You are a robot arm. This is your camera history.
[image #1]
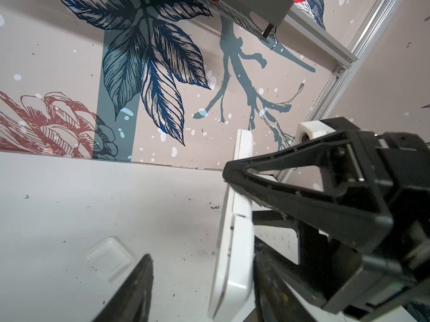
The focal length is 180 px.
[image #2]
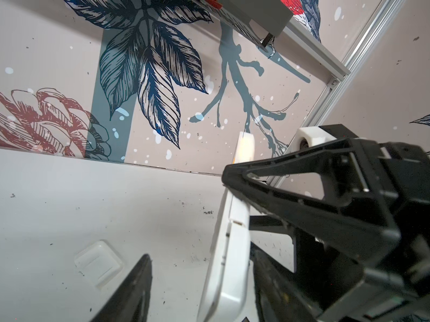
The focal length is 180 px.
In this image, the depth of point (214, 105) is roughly 0.502m.
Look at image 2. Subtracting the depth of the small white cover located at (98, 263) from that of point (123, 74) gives 0.137m.
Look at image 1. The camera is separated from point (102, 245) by 0.248m.
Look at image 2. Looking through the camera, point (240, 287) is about 0.080m away.
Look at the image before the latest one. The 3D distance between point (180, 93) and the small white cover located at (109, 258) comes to 0.356m.
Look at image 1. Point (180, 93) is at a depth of 0.448m.
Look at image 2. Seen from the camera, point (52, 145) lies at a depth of 0.365m.
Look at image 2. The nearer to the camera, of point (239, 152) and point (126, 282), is point (126, 282).
